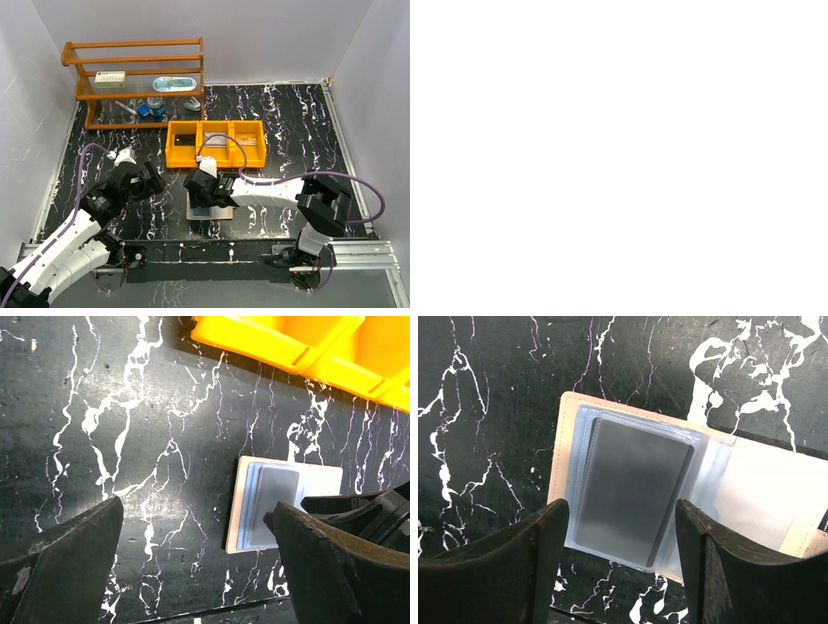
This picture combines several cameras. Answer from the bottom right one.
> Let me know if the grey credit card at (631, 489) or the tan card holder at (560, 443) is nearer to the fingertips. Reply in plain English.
It's the grey credit card.
